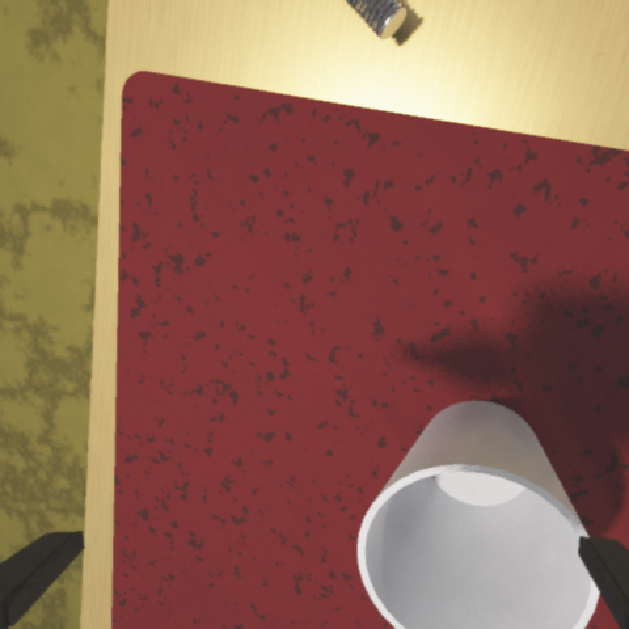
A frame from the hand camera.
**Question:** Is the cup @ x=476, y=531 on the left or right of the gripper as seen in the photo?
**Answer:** right

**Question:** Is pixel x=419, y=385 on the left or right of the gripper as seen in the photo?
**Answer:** right

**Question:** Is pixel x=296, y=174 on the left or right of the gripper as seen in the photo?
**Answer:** left

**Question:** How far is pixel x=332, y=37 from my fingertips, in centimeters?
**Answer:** 22.1 cm

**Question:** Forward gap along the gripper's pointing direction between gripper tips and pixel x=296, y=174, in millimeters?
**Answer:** 169 mm

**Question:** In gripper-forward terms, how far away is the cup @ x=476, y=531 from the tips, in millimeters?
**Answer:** 141 mm

